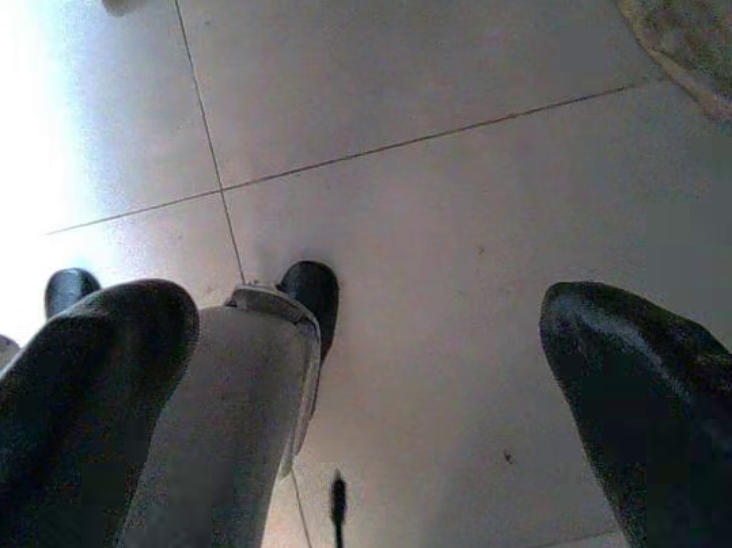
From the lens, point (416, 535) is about 68.1 cm away.
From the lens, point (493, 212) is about 62.5 cm away.
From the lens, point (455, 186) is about 62.1 cm away.
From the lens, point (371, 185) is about 61.9 cm away.
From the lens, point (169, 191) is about 61.9 cm away.
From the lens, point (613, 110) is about 62.0 cm away.
